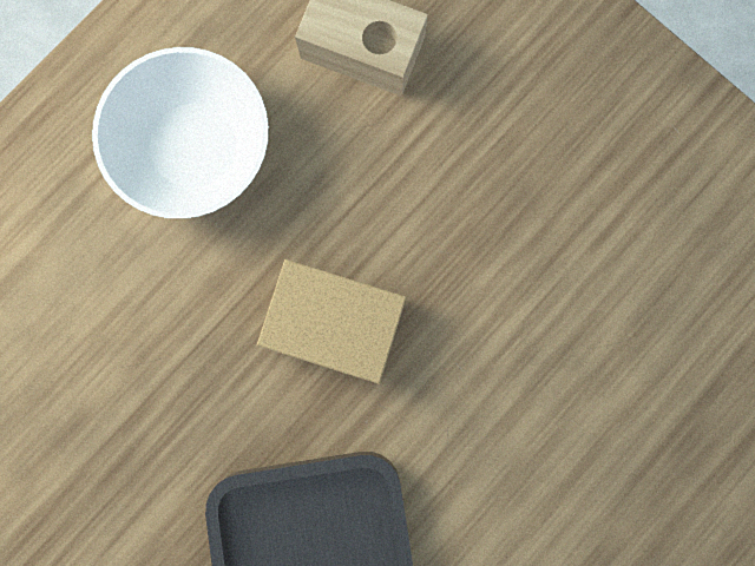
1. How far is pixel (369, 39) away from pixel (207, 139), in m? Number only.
0.121
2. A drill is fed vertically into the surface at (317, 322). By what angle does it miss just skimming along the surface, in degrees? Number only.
90
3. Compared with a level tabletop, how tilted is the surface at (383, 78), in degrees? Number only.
90
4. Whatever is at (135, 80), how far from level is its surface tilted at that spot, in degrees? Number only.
64
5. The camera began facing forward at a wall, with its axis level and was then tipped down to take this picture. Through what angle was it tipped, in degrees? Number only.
85
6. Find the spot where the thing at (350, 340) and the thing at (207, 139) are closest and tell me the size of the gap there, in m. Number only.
0.046
